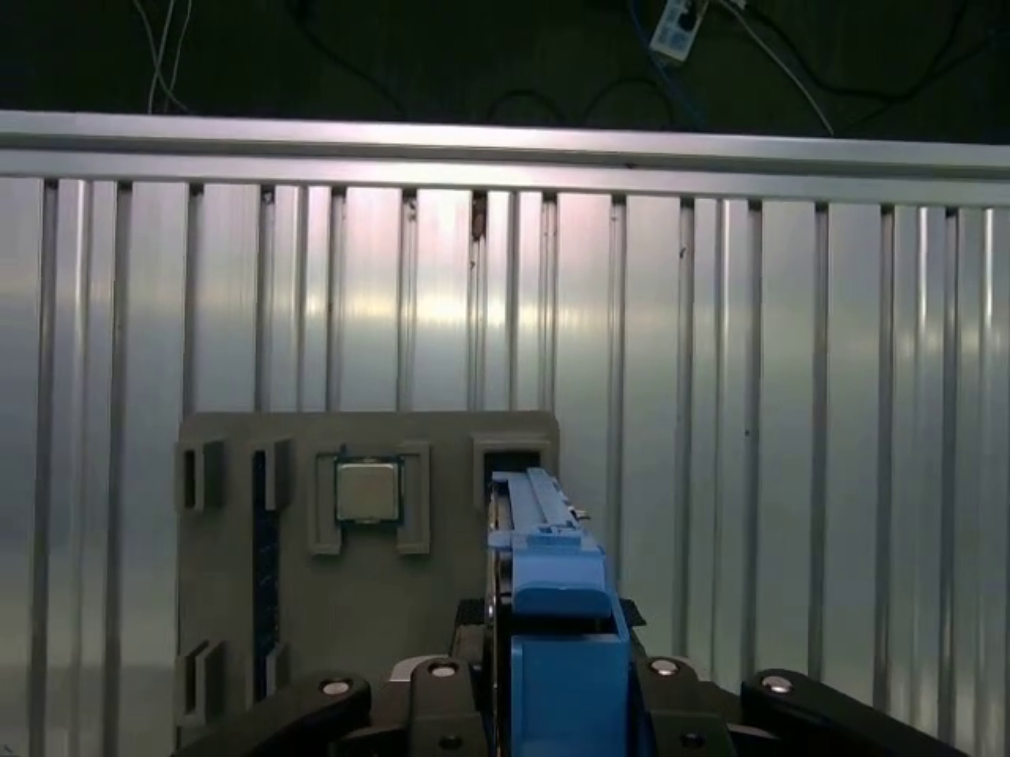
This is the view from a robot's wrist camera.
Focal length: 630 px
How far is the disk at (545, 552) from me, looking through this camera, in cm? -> Around 13.2 cm
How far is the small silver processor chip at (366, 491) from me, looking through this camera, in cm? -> Around 33.2 cm
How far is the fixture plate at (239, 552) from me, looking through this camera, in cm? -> Around 34.0 cm
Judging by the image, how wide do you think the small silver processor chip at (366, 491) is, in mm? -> Around 33 mm
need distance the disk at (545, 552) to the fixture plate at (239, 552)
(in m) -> Around 0.264 m
